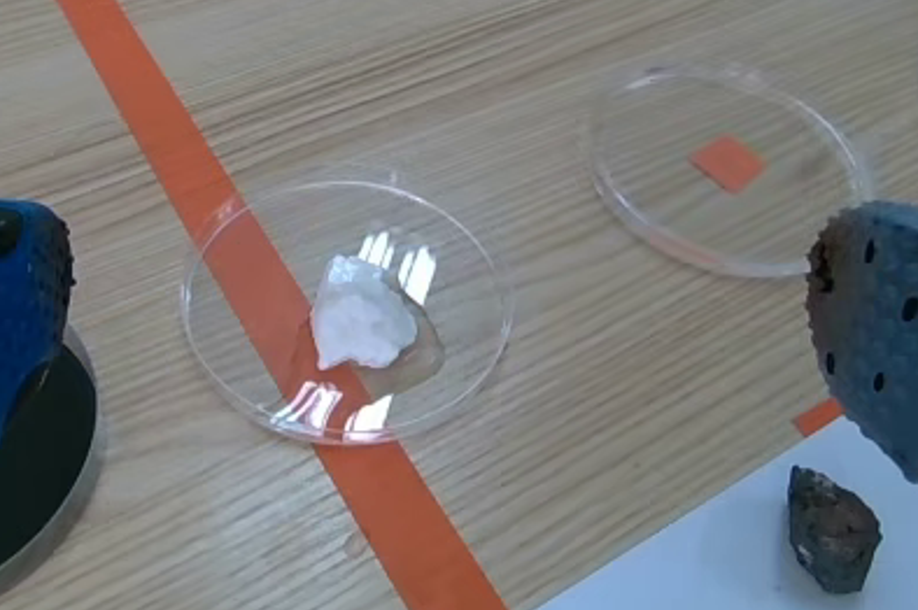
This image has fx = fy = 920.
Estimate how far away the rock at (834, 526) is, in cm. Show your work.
Real size ≈ 2.5 cm
Edge pixels: (834, 483), (834, 592)
Size in pixels = 592 - 483 = 109 px
Distance = focal length * real size / size in pixels = 920 * 2.5 / 109 = 21.1 cm
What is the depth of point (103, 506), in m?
0.218
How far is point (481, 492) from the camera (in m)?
0.226
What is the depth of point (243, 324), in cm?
25.3
